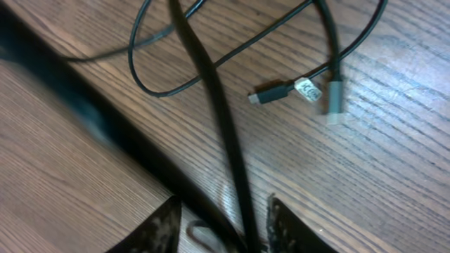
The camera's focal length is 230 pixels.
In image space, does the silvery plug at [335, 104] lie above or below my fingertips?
above
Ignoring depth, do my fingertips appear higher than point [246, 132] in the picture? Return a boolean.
false
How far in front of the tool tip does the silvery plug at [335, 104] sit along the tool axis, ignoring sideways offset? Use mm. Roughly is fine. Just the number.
82
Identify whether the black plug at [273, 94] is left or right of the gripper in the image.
right
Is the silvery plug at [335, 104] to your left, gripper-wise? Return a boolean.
false
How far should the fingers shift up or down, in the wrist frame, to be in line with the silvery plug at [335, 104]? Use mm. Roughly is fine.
up by 15
